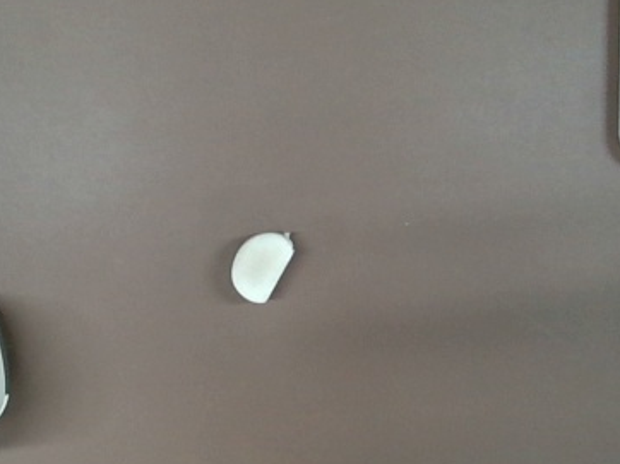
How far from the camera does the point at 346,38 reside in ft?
1.946

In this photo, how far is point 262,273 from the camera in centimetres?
57.9

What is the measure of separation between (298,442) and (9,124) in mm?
392

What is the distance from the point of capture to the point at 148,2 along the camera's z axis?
57.2 centimetres

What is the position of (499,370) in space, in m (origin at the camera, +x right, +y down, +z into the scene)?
(0.176, 0.131, 0.634)

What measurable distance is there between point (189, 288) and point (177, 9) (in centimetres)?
24.2

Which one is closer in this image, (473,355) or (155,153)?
(155,153)

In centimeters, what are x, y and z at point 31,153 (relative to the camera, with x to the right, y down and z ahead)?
(-24.5, -7.0, 57.0)

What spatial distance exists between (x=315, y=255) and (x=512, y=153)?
19.7 cm

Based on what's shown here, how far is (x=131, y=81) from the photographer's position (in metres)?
0.575

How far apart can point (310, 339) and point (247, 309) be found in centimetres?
6.5

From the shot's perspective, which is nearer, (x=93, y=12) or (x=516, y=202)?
(x=93, y=12)

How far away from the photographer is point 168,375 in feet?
1.968

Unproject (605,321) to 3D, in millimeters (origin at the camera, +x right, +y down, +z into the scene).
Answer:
(273, 84, 641)

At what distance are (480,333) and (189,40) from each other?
0.372 meters

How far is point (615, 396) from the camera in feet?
2.127

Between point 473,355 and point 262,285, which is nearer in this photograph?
point 262,285

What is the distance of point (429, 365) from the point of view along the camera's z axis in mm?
626

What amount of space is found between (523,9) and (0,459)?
0.625 m

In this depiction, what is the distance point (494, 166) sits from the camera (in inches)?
24.27

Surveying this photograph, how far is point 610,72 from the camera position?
2.036 ft
